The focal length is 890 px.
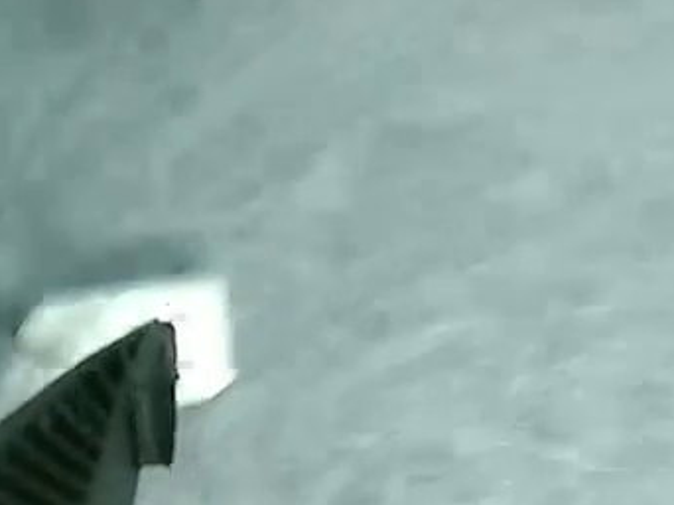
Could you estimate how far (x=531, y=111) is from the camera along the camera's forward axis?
0.779 feet

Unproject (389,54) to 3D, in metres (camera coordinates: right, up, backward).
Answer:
(0.014, 0.052, -0.232)

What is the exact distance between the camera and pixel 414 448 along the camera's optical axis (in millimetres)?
249

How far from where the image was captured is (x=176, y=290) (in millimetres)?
238

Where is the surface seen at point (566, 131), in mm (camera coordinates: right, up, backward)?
(60, 32, -239)

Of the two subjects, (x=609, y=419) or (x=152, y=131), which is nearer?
(x=152, y=131)

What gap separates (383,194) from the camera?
9.37 inches

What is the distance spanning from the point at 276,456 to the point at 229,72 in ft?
0.34

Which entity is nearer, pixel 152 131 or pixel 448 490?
pixel 152 131

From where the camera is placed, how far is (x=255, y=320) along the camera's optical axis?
0.24m

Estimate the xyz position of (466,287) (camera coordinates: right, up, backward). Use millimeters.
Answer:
(34, -9, -243)

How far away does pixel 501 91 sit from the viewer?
0.775 ft

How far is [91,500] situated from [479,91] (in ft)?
0.56

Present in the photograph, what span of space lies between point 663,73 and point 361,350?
0.11 metres

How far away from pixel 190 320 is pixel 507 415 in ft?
0.29

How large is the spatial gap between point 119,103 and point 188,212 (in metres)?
0.03

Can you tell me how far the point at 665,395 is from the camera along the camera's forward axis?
0.25 meters

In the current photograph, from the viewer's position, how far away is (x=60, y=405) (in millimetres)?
103

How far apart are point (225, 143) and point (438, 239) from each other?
0.06 m

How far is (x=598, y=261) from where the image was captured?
0.24 metres
